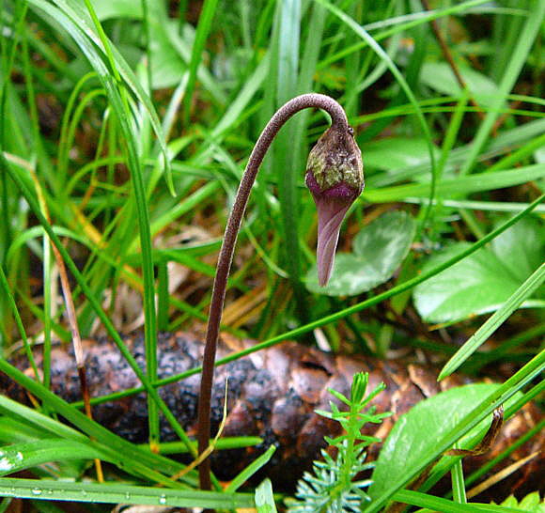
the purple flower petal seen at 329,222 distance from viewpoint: 21 cm
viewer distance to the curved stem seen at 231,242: 21 cm
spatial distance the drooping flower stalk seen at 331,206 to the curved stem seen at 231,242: 2 cm
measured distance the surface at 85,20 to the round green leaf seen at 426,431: 13 cm
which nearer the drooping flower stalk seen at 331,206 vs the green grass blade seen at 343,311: the drooping flower stalk
